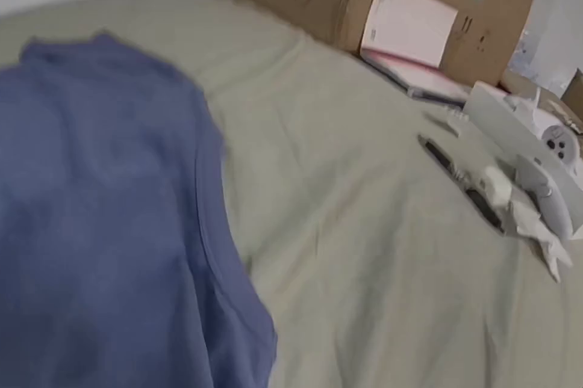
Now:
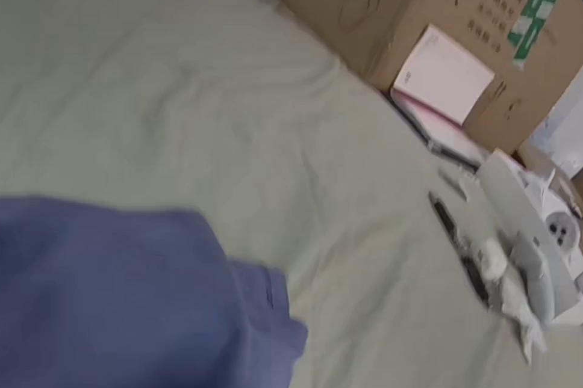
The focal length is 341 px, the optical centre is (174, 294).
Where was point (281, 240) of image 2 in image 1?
[275, 211]
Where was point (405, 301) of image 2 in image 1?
[414, 241]
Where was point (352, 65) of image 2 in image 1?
[318, 35]
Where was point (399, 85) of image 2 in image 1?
[367, 43]
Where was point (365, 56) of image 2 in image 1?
[328, 23]
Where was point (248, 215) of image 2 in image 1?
[236, 190]
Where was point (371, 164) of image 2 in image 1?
[353, 120]
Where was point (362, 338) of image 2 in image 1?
[376, 284]
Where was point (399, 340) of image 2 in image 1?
[416, 280]
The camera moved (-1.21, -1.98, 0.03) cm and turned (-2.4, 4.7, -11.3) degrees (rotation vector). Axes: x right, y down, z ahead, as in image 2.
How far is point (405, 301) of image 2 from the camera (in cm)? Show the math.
In image 1: (414, 241)
Lens distortion: too large to triangulate
Depth by eye ≈ 22.6 cm
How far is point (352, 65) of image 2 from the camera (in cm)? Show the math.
In image 1: (318, 35)
Lens distortion: too large to triangulate
Depth by eye ≈ 48.2 cm
